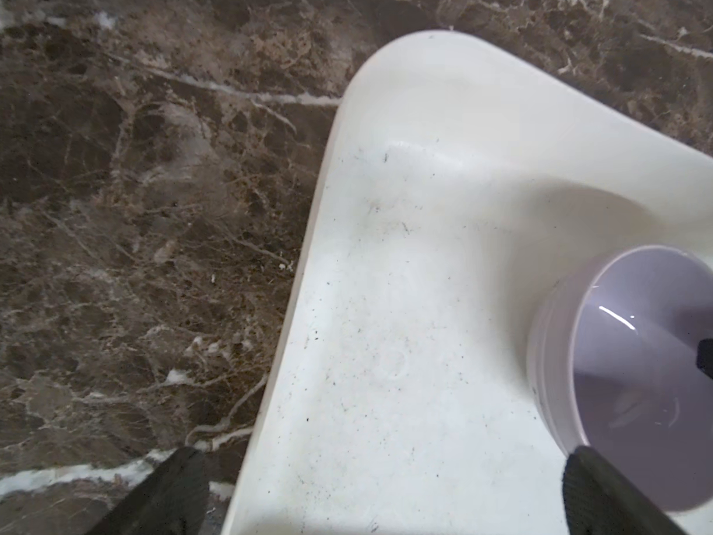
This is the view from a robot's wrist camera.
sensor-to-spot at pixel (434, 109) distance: 0.198 metres
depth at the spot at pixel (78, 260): 0.186 metres
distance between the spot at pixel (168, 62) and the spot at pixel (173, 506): 0.189 metres
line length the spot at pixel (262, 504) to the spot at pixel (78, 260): 0.135 metres
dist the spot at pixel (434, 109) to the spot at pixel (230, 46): 0.111 metres
